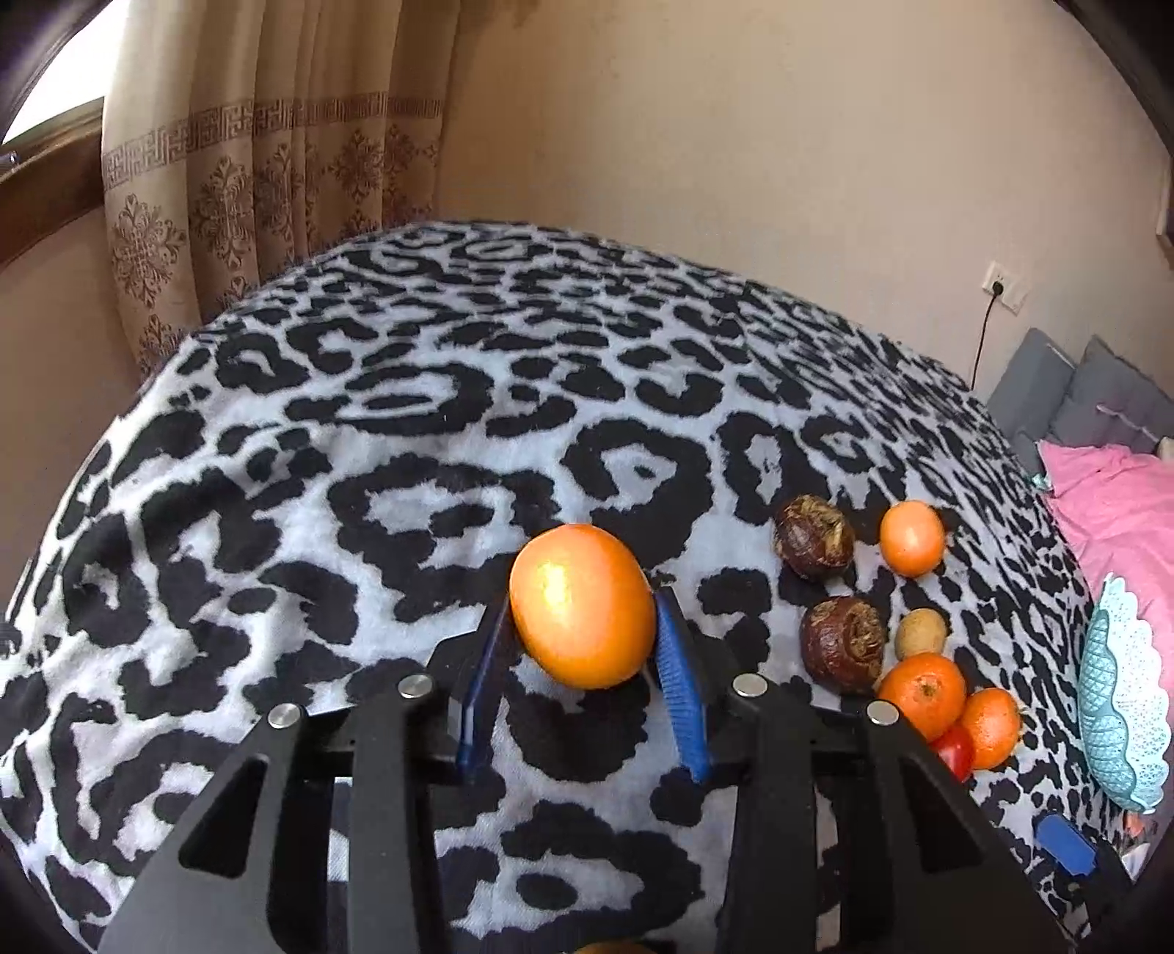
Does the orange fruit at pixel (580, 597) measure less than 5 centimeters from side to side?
Yes
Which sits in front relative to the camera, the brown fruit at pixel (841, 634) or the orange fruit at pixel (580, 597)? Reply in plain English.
When the brown fruit at pixel (841, 634) and the orange fruit at pixel (580, 597) are compared by distance to the camera, the closer is the orange fruit.
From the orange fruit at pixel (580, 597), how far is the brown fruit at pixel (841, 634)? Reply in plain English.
The distance of the orange fruit at pixel (580, 597) from the brown fruit at pixel (841, 634) is about 10.9 centimeters.
